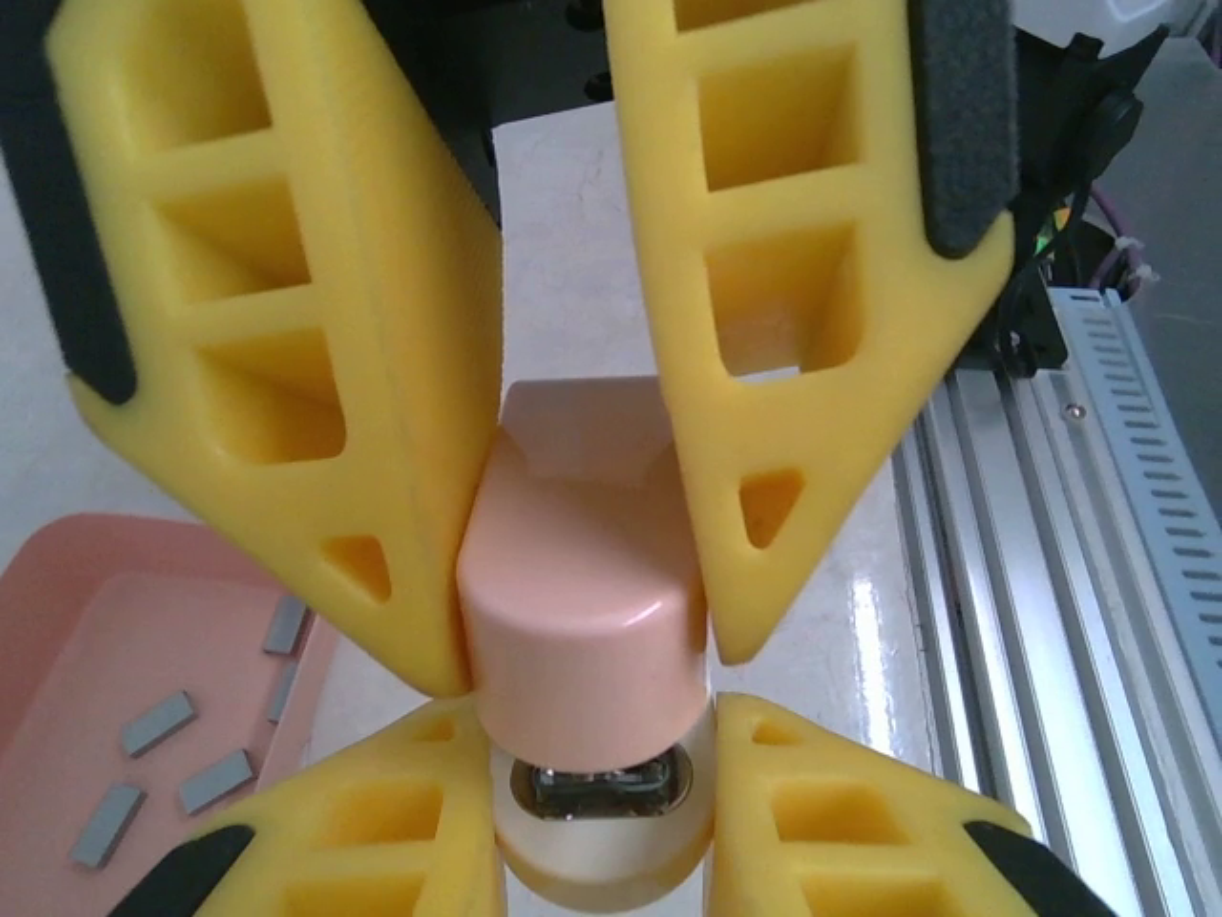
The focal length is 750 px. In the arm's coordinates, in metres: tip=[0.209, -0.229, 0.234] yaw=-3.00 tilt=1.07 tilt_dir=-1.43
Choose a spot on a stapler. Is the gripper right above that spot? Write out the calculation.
Stapler: at (575, 575)
Going straight down, the gripper lands at: (606, 744)
Offset right in the picture ≈ -0.003 m
Offset up in the picture ≈ 0.002 m
Picture right, in the arm's axes = (cos(yaw), sin(yaw)) = (cos(-3.00), sin(-3.00)) = (-0.990, -0.141)
Picture up, in the arm's axes = (-sin(yaw), cos(yaw)) = (0.141, -0.990)
Move = offset right × picture right + offset up × picture up = -0.003 × (-0.990, -0.141) + 0.002 × (0.141, -0.990) = (0.003, -0.002) m
Goal = tip + move = (0.209, -0.229) + (0.003, -0.002) = (0.212, -0.231) m
Length of the move = √(0.003² + (-0.002)²) = 0.004 m
Lined up (within 0.02 m)? 0.004 < 0.02, so yes
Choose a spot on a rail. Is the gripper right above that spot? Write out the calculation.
Rail: at (1032, 575)
Going straight down, the gripper lands at: (606, 744)
Offset right in the picture ≈ 0.201 m
Offset up in the picture ≈ 0.132 m
Picture right, in the arm's axes = (cos(yaw), sin(yaw)) = (cos(-3.00), sin(-3.00)) = (-0.990, -0.141)
Picture up, in the arm's axes = (-sin(yaw), cos(yaw)) = (0.141, -0.990)
Move = offset right × picture right + offset up × picture up = 0.201 × (-0.990, -0.141) + 0.132 × (0.141, -0.990) = (-0.180, -0.159) m
Goal = tip + move = (0.209, -0.229) + (-0.180, -0.159) = (0.029, -0.388) m
Length of the move = √((-0.180)² + (-0.159)²) = 0.240 m
Lined up (within 0.02 m)? 0.240 ≥ 0.02, so no
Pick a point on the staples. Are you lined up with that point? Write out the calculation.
Staples: at (159, 723)
Going straight down, the gripper lands at: (606, 744)
Offset right in the picture ≈ -0.181 m
Offset up in the picture ≈ 0.063 m
Picture right, in the arm's axes = (cos(yaw), sin(yaw)) = (cos(-3.00), sin(-3.00)) = (-0.990, -0.141)
Picture up, in the arm's axes = (-sin(yaw), cos(yaw)) = (0.141, -0.990)
Move = offset right × picture right + offset up × picture up = -0.181 × (-0.990, -0.141) + 0.063 × (0.141, -0.990) = (0.188, -0.037) m
Goal = tip + move = (0.209, -0.229) + (0.188, -0.037) = (0.397, -0.266) m
Length of the move = √(0.188² + (-0.037)²) = 0.192 m
Lined up (within 0.02 m)? 0.192 ≥ 0.02, so no
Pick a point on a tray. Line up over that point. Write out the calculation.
Tray: at (77, 612)
Going straight down, the gripper lands at: (606, 744)
Offset right in the picture ≈ -0.234 m
Offset up in the picture ≈ 0.111 m
Picture right, in the arm's axes = (cos(yaw), sin(yaw)) = (cos(-3.00), sin(-3.00)) = (-0.990, -0.141)
Picture up, in the arm's axes = (-sin(yaw), cos(yaw)) = (0.141, -0.990)
Move = offset right × picture right + offset up × picture up = -0.234 × (-0.990, -0.141) + 0.111 × (0.141, -0.990) = (0.247, -0.077) m
Goal = tip + move = (0.209, -0.229) + (0.247, -0.077) = (0.456, -0.306) m
Length of the move = √(0.247² + (-0.077)²) = 0.259 m
Lined up already (within 0.02 m)? 0.259 ≥ 0.02, so no
